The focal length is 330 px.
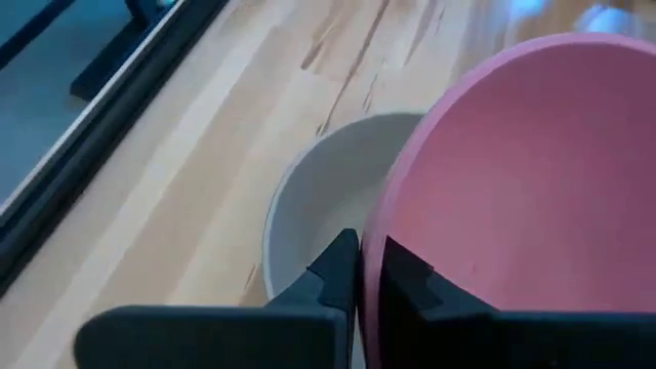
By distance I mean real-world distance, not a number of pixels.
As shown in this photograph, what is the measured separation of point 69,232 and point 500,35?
0.426 metres

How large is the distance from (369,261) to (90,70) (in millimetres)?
1424

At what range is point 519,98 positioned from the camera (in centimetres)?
11.2

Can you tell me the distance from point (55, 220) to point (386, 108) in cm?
26.8

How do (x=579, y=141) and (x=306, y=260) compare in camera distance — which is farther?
(x=306, y=260)

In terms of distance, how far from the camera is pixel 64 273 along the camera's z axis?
21.8cm

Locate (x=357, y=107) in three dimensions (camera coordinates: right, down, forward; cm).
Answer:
(2.3, -7.2, 29.3)

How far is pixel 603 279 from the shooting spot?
0.131 metres

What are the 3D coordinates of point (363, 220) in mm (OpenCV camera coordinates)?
(25, 24, 252)

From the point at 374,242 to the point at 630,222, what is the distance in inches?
4.63

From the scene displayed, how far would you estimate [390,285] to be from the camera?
73mm

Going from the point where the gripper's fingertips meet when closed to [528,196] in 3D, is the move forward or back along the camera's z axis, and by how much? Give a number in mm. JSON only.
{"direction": "forward", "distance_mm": 21}

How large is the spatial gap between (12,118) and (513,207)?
58.06 inches

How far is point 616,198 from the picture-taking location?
12.9 centimetres

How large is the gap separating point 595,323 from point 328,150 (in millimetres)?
190

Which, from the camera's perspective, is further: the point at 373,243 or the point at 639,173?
the point at 639,173

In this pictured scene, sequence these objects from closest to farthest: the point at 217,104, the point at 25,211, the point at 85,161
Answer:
the point at 25,211, the point at 85,161, the point at 217,104

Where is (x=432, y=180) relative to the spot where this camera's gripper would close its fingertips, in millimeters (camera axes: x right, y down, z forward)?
(24, -22, 4)

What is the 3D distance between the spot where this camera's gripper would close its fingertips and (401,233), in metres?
0.014

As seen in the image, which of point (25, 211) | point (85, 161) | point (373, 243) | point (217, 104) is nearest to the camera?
point (373, 243)

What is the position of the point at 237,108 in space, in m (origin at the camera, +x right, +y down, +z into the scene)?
(-0.080, -0.069, 0.282)

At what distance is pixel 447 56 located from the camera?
1.075ft

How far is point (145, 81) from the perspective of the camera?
0.271 metres

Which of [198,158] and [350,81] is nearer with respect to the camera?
[198,158]

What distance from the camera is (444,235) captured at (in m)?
0.120

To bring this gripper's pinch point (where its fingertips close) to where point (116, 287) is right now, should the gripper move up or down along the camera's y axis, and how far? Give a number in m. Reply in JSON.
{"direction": "down", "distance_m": 0.046}

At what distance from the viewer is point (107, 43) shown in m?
1.232
